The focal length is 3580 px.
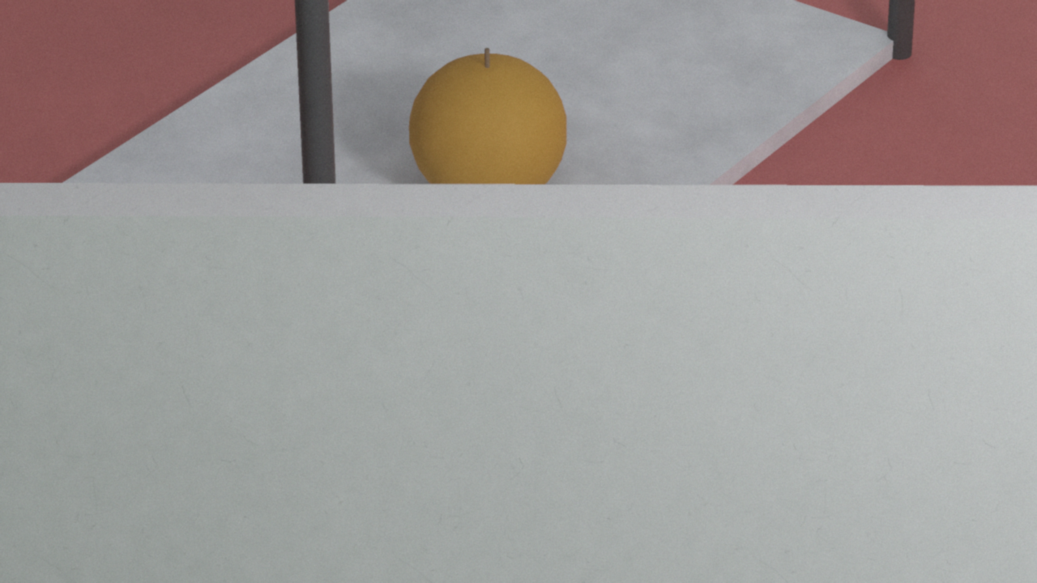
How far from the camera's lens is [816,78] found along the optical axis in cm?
192.5

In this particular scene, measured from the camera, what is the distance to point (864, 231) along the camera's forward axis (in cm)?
115.6

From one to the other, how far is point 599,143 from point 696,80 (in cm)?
8.4

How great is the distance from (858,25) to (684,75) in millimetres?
112

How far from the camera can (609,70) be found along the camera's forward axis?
193.4 cm

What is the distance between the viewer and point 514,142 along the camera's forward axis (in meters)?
1.774

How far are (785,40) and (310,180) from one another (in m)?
0.496

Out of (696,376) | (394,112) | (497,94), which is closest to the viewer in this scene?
(696,376)

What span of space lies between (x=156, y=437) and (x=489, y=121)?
59.1 centimetres

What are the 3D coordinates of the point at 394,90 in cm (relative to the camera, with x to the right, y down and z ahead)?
(-6.6, -10.8, 191.8)

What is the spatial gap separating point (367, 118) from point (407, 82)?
4.2cm

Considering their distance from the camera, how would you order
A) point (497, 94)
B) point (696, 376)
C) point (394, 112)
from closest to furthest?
1. point (696, 376)
2. point (497, 94)
3. point (394, 112)

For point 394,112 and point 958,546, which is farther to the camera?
point 394,112

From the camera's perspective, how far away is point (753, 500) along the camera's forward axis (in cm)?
121.7

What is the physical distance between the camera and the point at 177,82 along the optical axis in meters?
1.948

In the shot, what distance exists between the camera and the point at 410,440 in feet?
3.953

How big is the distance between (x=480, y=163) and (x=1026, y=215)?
64.9cm

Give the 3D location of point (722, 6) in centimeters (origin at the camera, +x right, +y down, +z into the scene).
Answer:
(11.3, -15.9, 199.2)

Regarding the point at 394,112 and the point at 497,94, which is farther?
the point at 394,112

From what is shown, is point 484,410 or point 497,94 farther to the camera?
point 497,94

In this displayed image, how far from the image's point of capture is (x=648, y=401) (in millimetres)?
1194

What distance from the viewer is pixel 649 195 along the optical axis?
116.5 cm

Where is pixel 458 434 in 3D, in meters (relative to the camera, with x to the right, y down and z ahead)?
(-0.020, 0.048, 1.203)
